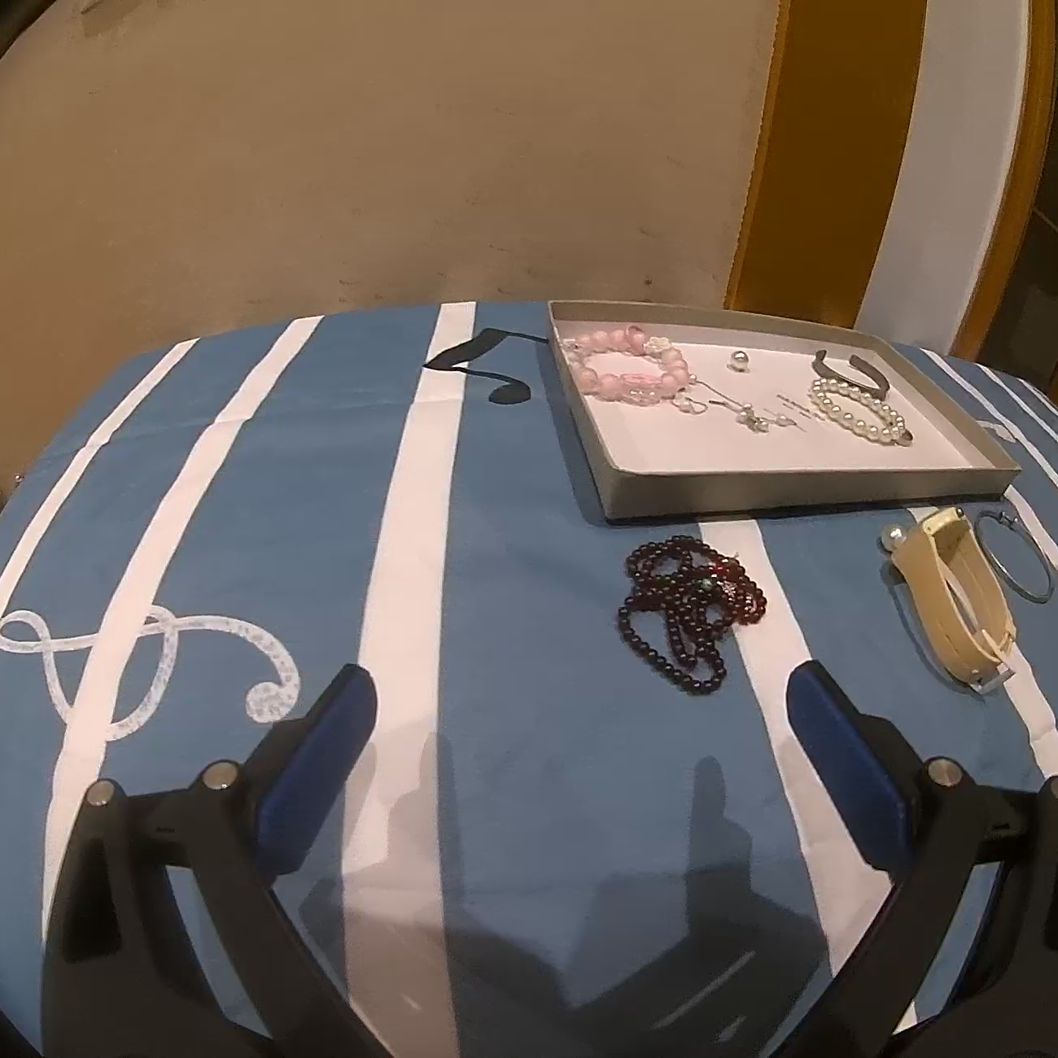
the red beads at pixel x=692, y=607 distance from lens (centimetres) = 17.8
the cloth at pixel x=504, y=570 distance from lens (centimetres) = 18.5
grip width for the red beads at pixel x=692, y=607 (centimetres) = 4.4
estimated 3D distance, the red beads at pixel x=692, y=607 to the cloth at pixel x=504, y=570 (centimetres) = 7.0
